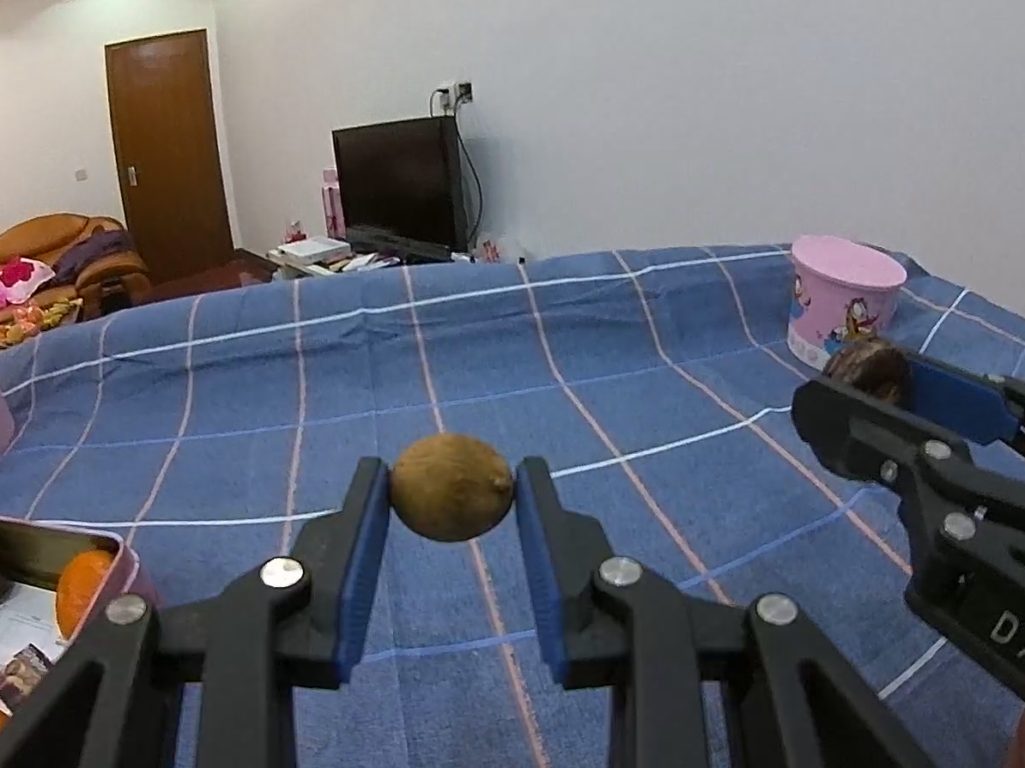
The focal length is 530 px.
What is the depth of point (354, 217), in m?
2.101
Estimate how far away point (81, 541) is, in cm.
17.1
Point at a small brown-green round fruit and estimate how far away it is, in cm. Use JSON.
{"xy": [449, 483], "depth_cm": 11.1}
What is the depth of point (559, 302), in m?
0.395
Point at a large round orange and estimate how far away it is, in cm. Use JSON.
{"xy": [81, 577], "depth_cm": 15.3}
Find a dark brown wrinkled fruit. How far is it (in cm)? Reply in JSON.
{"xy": [874, 367], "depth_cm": 11.2}
